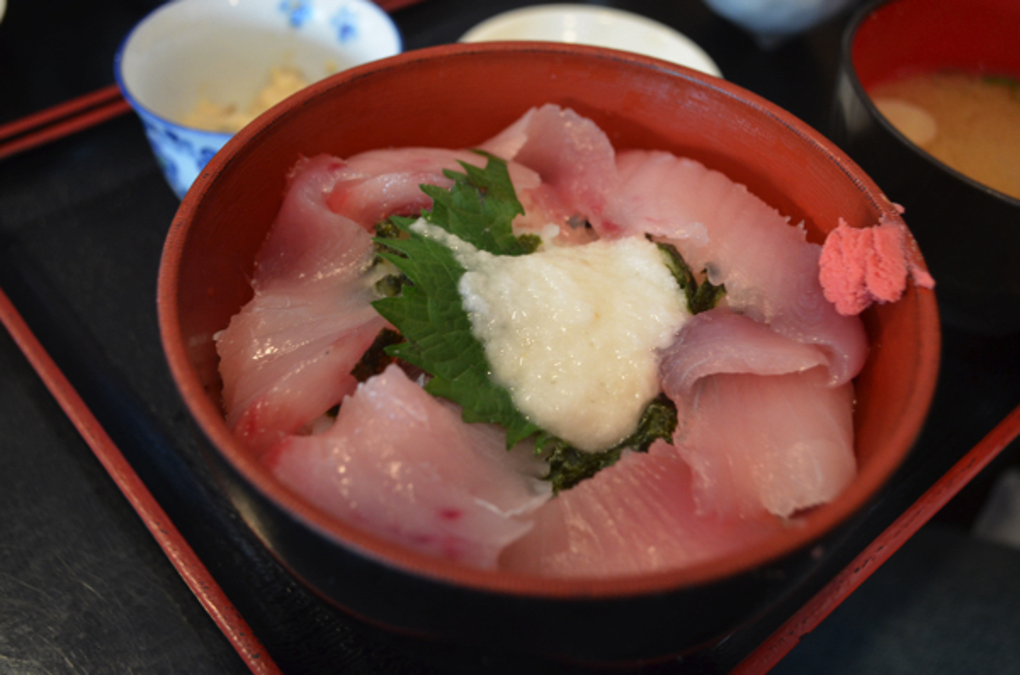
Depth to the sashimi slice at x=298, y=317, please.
18.8 cm.

